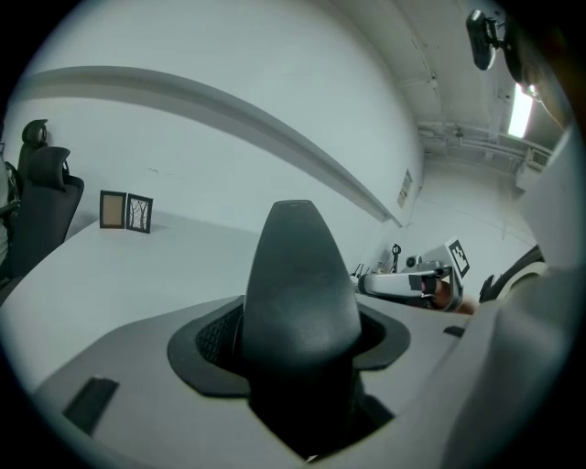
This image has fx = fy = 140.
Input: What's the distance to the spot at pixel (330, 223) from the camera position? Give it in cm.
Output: 126.9 cm
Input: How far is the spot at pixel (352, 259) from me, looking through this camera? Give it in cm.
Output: 173.4 cm
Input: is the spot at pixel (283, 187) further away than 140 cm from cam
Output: no
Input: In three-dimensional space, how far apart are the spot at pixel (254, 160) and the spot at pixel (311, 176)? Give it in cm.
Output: 43.8 cm
